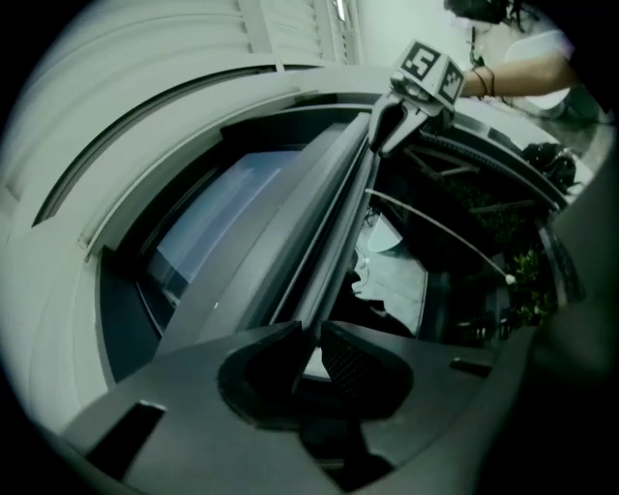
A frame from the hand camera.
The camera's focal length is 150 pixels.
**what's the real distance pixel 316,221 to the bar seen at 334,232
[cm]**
2.0 cm

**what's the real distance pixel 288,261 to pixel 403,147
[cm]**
25.5 cm

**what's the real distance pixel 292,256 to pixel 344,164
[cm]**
13.0 cm

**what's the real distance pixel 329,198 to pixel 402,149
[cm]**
18.1 cm

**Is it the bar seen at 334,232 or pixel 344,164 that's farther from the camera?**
pixel 344,164

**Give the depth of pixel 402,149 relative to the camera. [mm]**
190 mm

